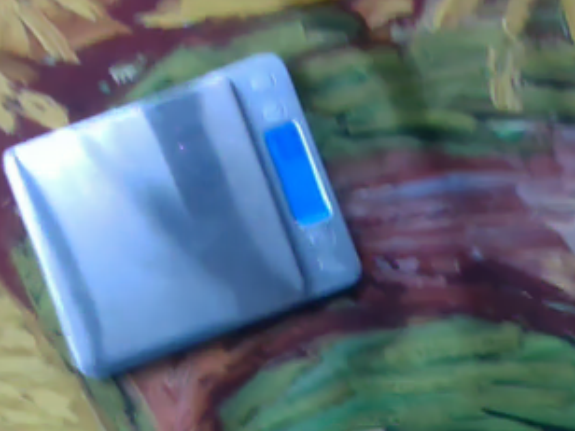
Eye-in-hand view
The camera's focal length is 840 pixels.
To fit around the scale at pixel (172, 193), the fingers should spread 0.126 metres.
